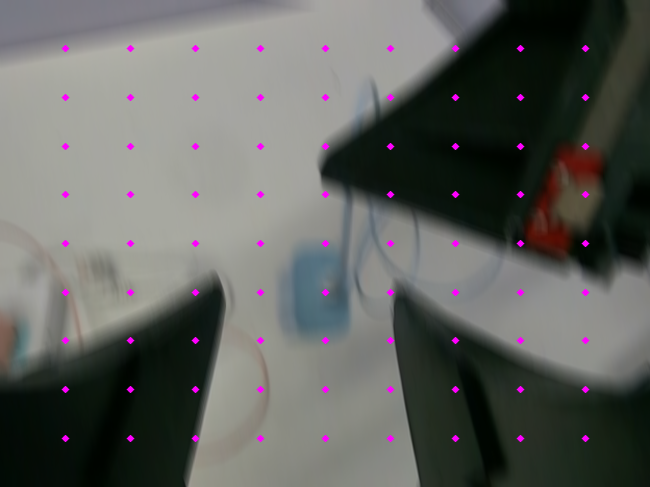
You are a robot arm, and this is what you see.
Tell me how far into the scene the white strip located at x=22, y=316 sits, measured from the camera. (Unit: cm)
Roughly 35.3 centimetres.

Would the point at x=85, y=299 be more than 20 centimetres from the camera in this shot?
Yes.

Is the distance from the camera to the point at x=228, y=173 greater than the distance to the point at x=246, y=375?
Yes.

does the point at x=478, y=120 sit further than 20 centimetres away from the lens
No.

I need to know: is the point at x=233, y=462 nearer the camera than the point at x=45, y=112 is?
Yes.

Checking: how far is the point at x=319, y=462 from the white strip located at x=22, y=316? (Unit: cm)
Roughly 29.7 centimetres.

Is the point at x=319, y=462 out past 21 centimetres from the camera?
Yes.

